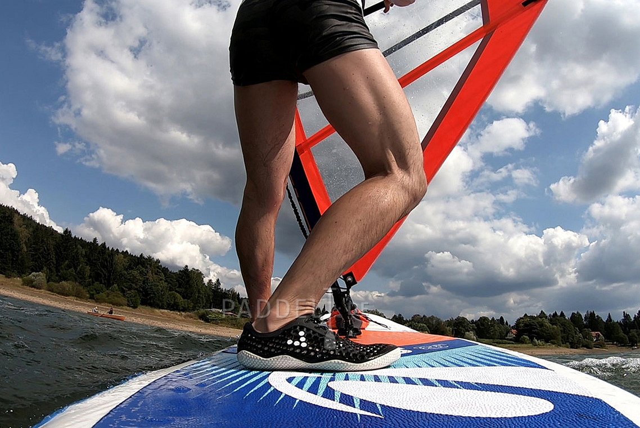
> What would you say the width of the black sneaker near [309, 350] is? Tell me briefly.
About 0.094 m across.
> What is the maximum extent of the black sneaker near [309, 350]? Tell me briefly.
close to 0.279 m
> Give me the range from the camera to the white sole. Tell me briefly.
I'd say 1.039 m.
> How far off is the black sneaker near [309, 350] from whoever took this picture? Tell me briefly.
1.028 m, roughly.
